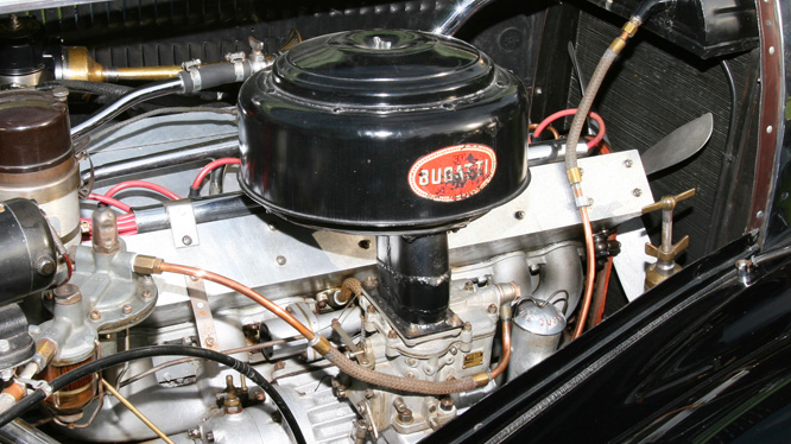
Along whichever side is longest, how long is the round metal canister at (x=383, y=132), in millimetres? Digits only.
247
